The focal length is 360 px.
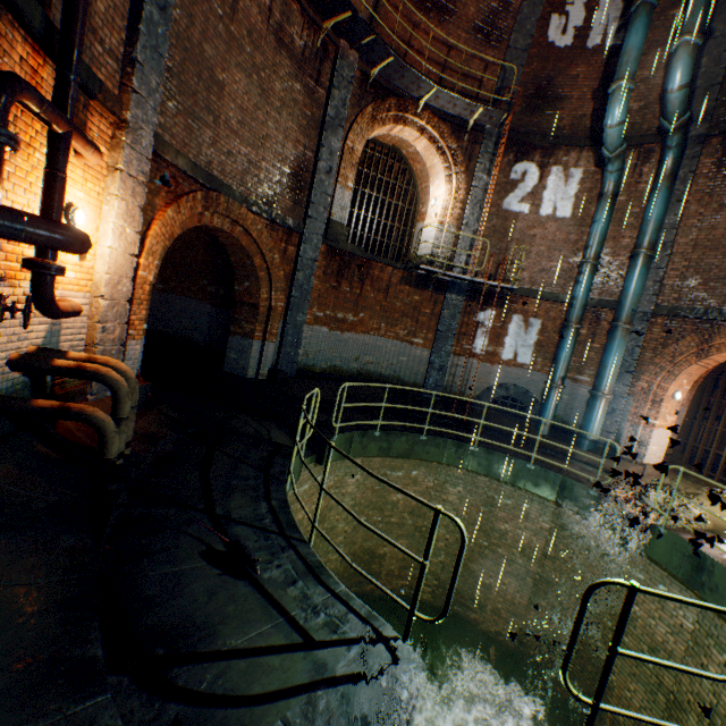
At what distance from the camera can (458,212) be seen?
12.5 m

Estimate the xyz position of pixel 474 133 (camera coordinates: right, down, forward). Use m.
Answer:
(3.78, -7.77, 12.28)

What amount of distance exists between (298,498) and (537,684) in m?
9.40

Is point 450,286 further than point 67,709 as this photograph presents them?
Yes

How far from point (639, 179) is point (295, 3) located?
10.7 metres

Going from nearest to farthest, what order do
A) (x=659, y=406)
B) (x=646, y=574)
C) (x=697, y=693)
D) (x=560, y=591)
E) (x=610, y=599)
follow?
(x=697, y=693) → (x=646, y=574) → (x=610, y=599) → (x=560, y=591) → (x=659, y=406)

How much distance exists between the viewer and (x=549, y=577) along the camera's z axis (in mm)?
9219

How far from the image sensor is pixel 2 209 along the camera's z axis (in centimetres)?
235

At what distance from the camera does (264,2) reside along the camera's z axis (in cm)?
793

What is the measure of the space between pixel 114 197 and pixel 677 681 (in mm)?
12576

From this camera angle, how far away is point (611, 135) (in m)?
9.80

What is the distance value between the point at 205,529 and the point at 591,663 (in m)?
9.51

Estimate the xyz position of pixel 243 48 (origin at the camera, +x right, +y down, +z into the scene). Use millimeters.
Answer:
(-2538, -6677, 7699)

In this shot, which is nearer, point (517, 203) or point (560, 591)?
point (560, 591)

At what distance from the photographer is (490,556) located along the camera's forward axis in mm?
10125

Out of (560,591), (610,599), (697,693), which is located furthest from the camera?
(560,591)

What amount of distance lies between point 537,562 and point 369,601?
486 cm

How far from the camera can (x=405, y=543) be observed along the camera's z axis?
10570 millimetres

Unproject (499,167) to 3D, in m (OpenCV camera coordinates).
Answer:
(4.67, -6.68, 12.39)

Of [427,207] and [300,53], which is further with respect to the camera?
[427,207]

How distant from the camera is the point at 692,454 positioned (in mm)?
12820

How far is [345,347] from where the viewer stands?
12.3 m

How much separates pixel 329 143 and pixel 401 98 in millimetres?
3213
